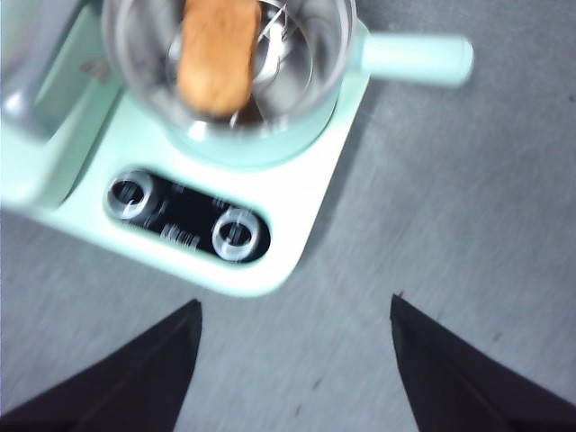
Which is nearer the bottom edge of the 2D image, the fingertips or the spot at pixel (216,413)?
The spot at pixel (216,413).

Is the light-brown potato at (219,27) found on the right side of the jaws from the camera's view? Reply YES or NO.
NO.

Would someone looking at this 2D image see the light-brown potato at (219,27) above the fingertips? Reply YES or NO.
YES.

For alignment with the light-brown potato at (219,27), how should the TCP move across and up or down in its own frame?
4.9 centimetres left; 8.9 centimetres up.

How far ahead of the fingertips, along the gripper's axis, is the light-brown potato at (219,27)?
Roughly 17.9 centimetres.

